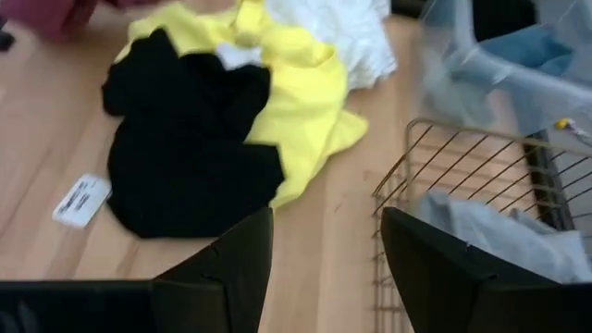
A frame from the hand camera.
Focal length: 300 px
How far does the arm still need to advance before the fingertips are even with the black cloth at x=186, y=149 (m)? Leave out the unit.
0.144

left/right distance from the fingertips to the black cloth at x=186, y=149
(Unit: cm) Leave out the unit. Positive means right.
-10.4

